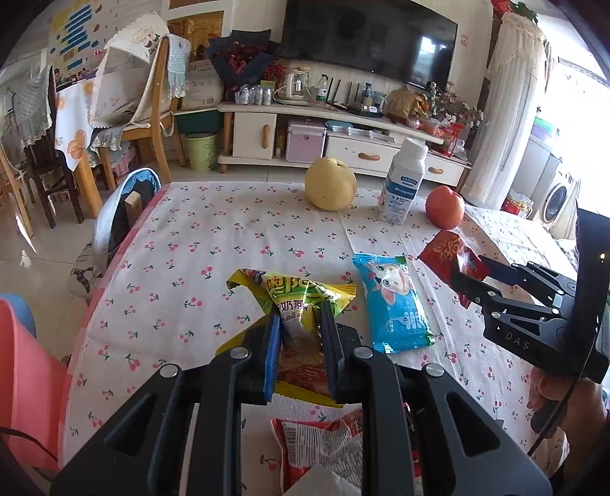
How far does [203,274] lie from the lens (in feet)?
0.790

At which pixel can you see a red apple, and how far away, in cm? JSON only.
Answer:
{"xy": [445, 208], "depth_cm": 35.0}

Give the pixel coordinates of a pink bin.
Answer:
[29,382]

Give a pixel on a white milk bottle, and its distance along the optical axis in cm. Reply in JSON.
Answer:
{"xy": [403, 181], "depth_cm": 31.2}

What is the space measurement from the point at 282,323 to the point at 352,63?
65.68 inches

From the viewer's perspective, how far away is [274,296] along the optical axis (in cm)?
11.8

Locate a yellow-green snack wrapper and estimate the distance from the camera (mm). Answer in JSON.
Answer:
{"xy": [297, 301], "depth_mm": 113}

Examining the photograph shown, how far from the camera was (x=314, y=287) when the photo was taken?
0.124 metres

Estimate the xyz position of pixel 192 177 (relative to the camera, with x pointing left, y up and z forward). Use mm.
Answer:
(691, 459, 1328)

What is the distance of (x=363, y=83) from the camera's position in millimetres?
1281

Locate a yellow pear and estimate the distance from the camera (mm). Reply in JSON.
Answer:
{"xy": [331, 184], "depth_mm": 323}

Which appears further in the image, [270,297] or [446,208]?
[446,208]

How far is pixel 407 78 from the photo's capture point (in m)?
1.199

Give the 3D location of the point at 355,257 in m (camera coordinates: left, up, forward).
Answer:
(-0.061, -0.009, 0.258)

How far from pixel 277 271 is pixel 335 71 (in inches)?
61.77

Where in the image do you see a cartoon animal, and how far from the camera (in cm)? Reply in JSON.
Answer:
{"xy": [395, 277], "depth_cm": 23.9}

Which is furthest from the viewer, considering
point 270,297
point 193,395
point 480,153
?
point 480,153

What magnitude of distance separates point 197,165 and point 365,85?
1.275 metres

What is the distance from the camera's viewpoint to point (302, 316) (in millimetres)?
108

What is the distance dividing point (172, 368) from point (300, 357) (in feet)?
0.196

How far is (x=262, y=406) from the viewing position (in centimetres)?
15.3

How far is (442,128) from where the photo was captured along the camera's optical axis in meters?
1.271

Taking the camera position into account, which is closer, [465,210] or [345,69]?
[465,210]
